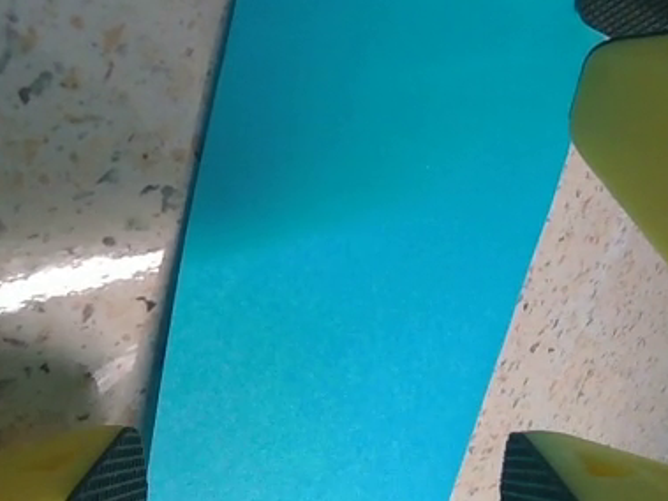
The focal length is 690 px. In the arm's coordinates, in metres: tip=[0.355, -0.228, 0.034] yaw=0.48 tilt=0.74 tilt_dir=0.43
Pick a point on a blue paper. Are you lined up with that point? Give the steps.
Blue paper: pixel (386, 145)
Where the gripper would land if lowered vertically: (224, 372)
Gap right in the image ≈ 0.034 m
Gap up in the image ≈ 0.029 m
Image right, in the arm's axes = (cos(yaw), sin(yaw)) = (cos(0.48), sin(0.48)) = (0.887, 0.462)
Image up, in the arm's axes = (-sin(yaw), cos(yaw)) = (-0.462, 0.887)
Move = gap right × image right + gap up × image up = 0.034 × (0.887, 0.462) + 0.029 × (-0.462, 0.887) = (0.017, 0.041) m
Target = tip + move = (0.355, -0.228) + (0.017, 0.041) = (0.372, -0.187) m
Distance to move = √(0.017² + 0.041²) = 0.044 m
Lined up (within 0.02 m)? 0.044 ≥ 0.02, so no
